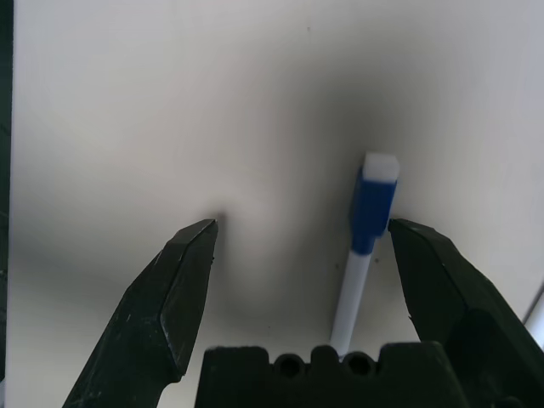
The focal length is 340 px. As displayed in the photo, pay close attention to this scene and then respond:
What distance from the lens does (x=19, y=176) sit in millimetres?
125

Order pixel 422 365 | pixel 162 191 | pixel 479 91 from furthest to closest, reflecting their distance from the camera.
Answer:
pixel 162 191 > pixel 479 91 > pixel 422 365

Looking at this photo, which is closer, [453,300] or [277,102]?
[453,300]

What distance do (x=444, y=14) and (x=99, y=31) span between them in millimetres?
98

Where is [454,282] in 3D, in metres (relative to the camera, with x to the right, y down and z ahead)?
(0.045, 0.020, 0.082)

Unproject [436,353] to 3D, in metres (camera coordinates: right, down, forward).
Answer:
(0.031, 0.028, 0.061)

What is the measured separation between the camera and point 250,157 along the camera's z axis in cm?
11.7

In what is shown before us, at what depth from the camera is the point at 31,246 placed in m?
0.144

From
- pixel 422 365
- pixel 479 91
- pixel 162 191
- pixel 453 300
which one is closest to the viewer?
pixel 422 365

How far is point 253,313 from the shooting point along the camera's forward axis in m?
0.158

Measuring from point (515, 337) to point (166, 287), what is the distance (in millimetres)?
76

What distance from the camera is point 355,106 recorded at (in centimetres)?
10.6

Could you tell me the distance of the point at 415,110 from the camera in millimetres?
105

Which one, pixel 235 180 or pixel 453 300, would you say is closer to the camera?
pixel 453 300

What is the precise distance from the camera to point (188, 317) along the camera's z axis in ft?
0.301

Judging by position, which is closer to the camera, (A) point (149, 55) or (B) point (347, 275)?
(A) point (149, 55)

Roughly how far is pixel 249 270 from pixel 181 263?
0.057 m

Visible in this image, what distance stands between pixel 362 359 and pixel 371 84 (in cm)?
7.8

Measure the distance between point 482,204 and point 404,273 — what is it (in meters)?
0.040

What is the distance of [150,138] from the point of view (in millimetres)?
115

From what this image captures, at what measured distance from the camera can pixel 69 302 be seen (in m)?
0.161

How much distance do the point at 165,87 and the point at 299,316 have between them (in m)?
0.114

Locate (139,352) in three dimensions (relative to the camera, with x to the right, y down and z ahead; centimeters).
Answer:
(-2.8, 3.2, 7.1)
